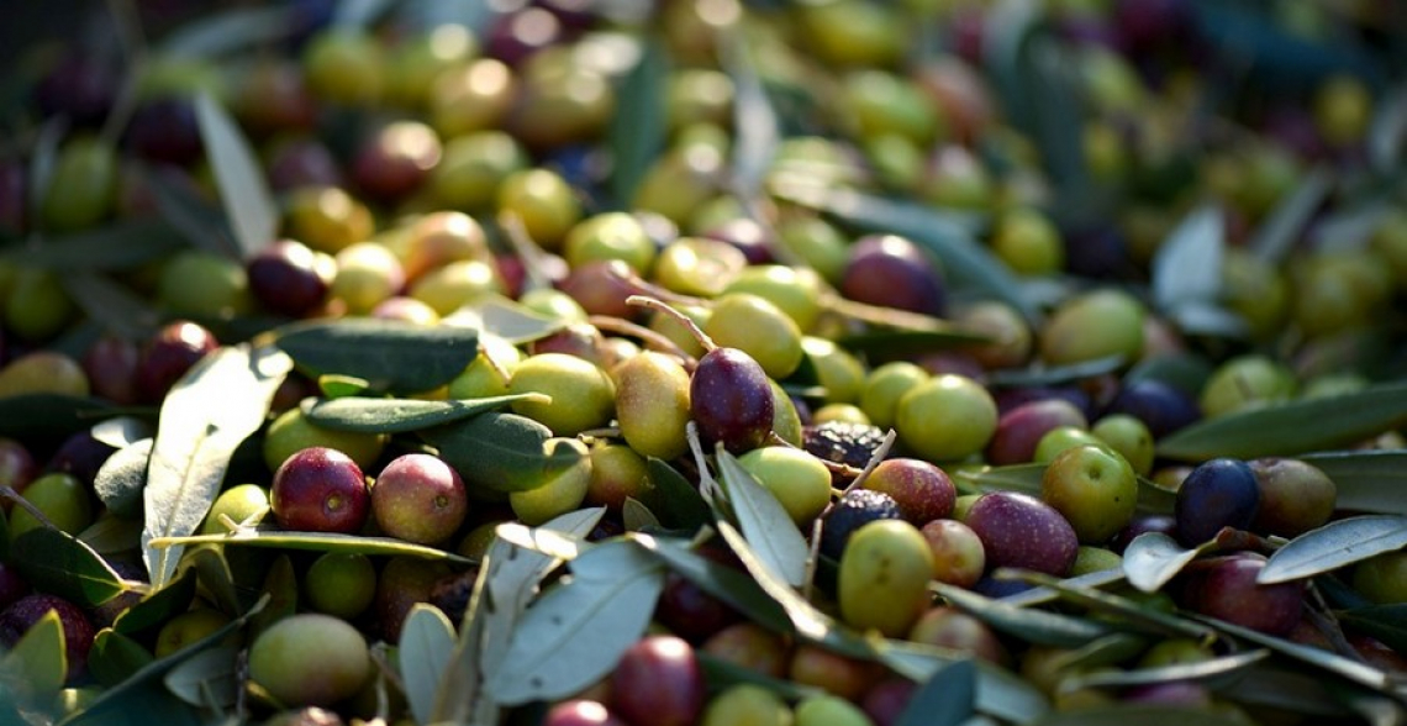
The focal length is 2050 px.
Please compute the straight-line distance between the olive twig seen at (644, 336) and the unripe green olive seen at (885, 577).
Close to 0.08 m.
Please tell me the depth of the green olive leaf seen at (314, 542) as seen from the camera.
0.36 m or so.
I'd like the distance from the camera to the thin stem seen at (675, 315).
Depth: 0.39 m.
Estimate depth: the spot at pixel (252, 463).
It's about 0.40 m away.
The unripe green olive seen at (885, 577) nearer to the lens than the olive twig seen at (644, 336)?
Yes
